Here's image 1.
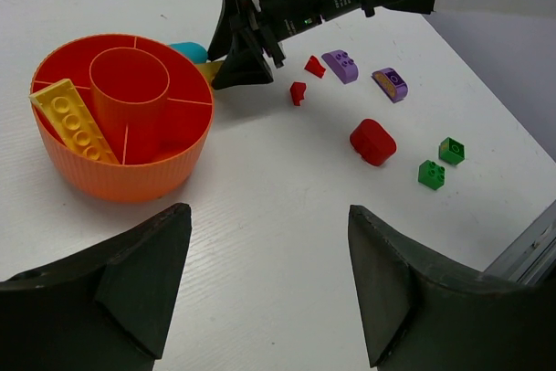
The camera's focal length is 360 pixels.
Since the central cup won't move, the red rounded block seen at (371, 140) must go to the left in the image to meet it.
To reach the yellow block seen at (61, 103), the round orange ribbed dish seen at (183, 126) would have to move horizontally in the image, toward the left.
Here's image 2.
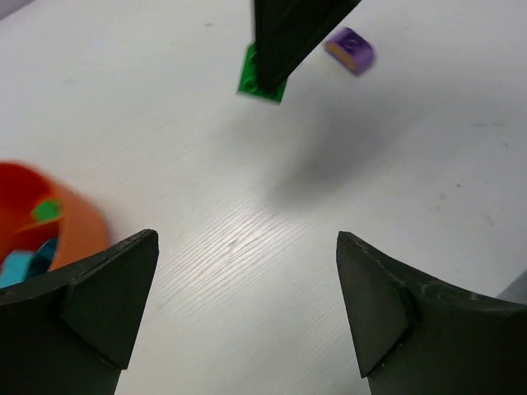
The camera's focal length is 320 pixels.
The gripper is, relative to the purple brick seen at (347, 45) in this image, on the left.
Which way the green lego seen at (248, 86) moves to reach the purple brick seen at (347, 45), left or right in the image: right.
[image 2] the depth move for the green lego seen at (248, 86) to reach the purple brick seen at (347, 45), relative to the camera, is farther
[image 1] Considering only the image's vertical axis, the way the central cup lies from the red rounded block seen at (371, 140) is up.
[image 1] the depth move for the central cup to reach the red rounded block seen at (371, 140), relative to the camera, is farther
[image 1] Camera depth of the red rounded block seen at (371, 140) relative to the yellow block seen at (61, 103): farther.
